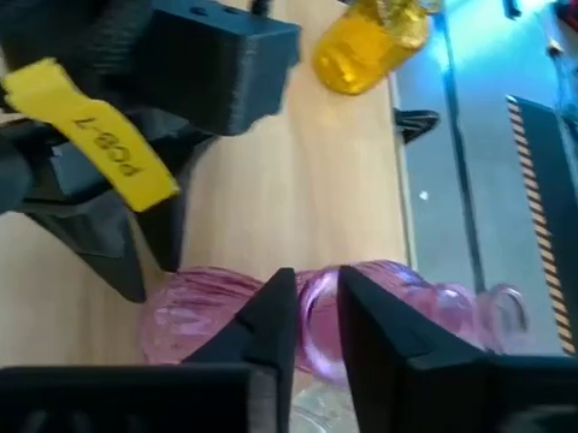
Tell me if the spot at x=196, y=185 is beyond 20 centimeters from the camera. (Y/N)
Y.

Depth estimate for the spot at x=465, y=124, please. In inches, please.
Approx. 75.7 inches.

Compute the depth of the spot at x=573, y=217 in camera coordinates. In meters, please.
Approx. 2.193 meters.

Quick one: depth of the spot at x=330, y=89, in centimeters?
Approx. 33.5 centimeters.

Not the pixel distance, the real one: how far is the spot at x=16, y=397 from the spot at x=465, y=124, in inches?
Approx. 84.2 inches.

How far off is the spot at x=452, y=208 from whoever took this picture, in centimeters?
Approx. 173.2 centimeters.

